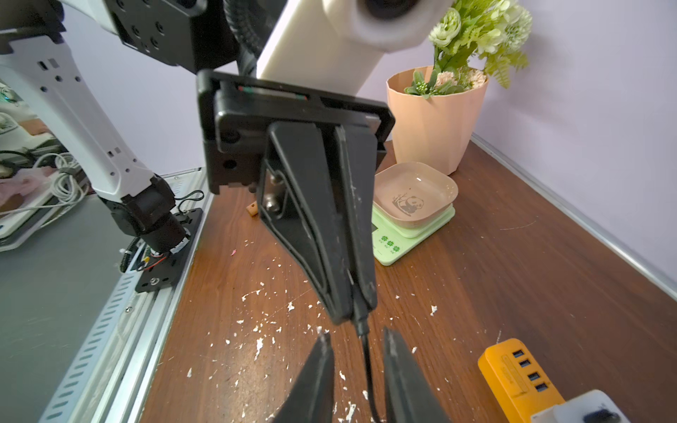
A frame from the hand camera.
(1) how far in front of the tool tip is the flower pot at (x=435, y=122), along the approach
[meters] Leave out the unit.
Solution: 0.408
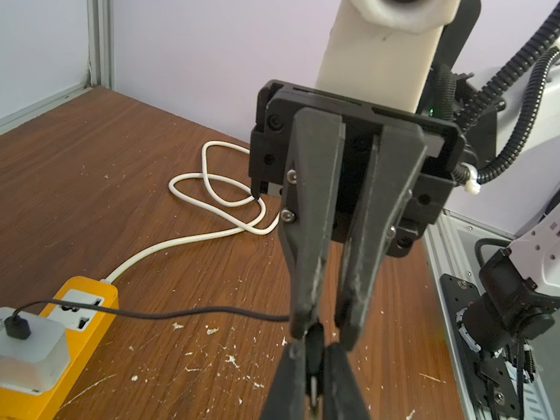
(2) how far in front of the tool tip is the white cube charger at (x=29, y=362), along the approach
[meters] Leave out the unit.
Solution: 0.072
